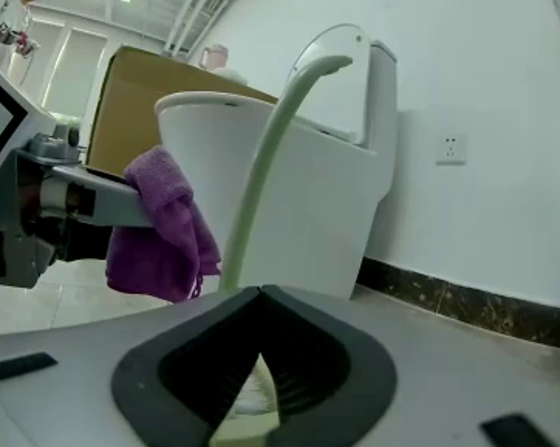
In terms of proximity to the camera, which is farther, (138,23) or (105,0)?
(138,23)

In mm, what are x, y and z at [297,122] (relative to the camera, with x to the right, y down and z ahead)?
(33, -170, 373)

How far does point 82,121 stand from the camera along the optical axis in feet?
8.863

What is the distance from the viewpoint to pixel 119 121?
54.2 cm

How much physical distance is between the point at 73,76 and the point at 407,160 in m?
4.639

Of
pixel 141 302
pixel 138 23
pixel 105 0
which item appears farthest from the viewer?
pixel 138 23

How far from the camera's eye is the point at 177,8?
2.416 m

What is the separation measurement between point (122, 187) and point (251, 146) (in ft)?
0.781

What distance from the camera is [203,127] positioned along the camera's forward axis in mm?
336

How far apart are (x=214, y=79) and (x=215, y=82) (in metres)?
0.012

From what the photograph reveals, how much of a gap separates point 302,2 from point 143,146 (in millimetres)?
1312

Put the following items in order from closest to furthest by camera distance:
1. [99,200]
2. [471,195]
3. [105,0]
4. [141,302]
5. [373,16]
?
[99,200], [141,302], [471,195], [373,16], [105,0]

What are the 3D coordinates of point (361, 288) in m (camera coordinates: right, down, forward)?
(0.258, 0.212, 0.746)

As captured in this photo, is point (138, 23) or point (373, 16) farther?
point (138, 23)

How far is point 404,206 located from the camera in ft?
2.189

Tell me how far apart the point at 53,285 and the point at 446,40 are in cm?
122.3

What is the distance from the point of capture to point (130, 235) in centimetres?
16.8

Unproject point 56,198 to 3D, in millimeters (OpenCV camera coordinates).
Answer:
(-157, -9, 124)

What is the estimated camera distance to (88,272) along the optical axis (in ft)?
1.608

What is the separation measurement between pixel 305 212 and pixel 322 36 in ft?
2.061

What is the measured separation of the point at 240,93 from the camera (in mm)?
755

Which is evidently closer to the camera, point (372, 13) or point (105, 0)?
point (372, 13)

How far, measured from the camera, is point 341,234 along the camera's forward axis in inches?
20.60
